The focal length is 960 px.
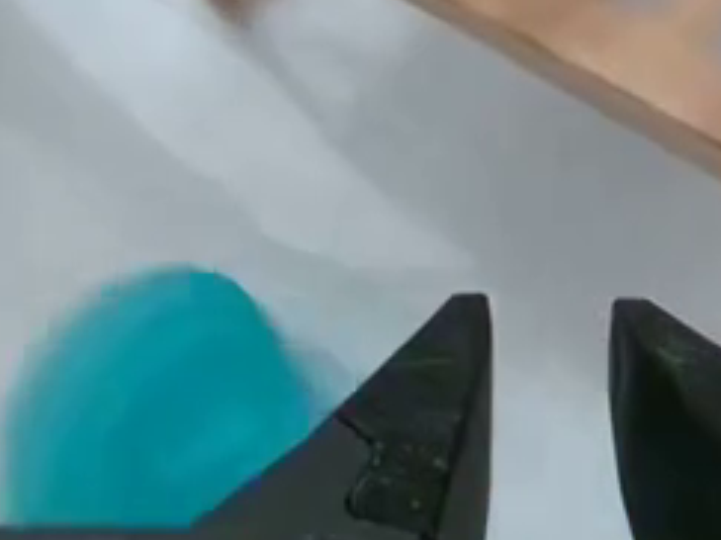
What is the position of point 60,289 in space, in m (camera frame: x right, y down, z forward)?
(-0.142, 0.008, 0.479)

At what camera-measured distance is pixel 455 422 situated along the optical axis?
0.243 feet

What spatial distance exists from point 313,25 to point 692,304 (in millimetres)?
242

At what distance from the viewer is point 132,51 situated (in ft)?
1.735

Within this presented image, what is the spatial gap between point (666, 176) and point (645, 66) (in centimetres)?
19.2

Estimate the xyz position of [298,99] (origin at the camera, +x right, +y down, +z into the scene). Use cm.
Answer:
(-2.9, -8.4, 46.8)

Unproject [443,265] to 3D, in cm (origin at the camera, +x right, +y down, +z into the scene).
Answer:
(3.6, -0.2, 40.1)

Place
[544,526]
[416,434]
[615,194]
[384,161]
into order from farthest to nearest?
[384,161]
[615,194]
[544,526]
[416,434]

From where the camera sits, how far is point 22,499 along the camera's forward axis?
376mm

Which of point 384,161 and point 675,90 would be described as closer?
point 675,90

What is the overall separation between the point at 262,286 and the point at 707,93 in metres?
0.272

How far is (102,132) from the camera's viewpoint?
512 millimetres

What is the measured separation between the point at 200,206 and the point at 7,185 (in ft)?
0.411

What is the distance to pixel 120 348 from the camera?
401 millimetres

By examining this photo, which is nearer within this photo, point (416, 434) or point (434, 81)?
point (416, 434)

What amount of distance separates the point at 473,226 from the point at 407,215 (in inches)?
1.23

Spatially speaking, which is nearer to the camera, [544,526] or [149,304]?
[544,526]

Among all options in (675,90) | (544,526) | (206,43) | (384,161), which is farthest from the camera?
(206,43)

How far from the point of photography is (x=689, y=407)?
0.243 ft

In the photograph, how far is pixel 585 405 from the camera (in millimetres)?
356

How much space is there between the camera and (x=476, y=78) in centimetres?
43.3

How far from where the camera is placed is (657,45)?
199 mm
